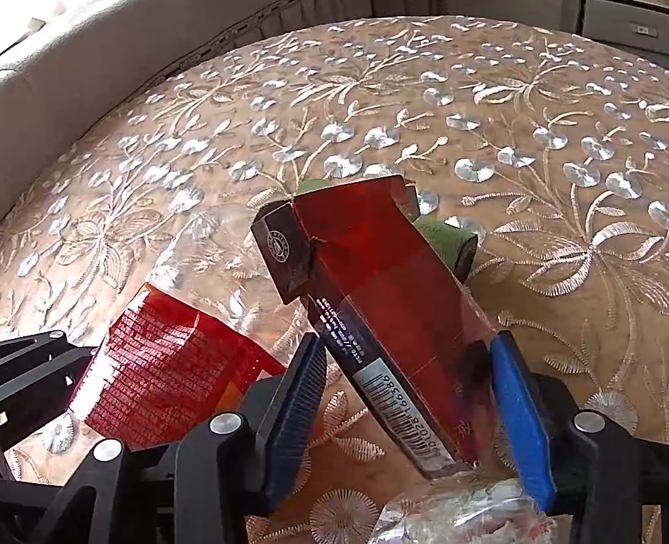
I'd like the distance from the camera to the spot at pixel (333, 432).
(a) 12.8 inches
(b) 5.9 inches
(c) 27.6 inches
b
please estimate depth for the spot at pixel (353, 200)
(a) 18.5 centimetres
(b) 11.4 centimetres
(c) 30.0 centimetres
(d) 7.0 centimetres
b
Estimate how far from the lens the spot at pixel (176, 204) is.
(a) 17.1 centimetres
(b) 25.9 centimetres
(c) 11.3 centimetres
b
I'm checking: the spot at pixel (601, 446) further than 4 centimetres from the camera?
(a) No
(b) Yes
b
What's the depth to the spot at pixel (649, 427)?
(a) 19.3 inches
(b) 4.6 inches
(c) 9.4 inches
b
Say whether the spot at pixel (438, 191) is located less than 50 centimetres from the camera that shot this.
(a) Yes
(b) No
a
